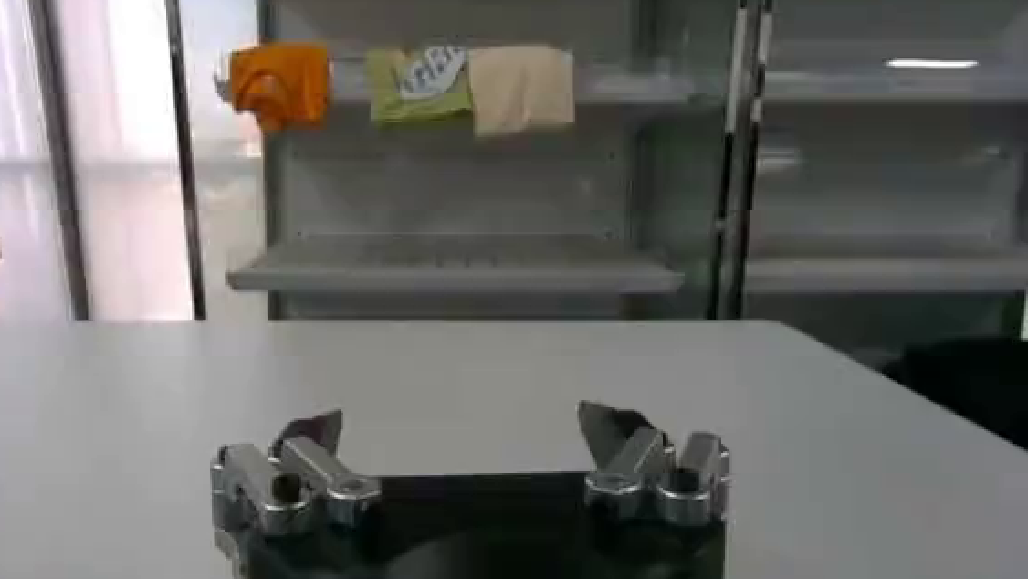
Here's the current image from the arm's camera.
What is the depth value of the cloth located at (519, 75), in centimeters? roughly 111.0 cm
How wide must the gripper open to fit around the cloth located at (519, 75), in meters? roughly 0.185 m
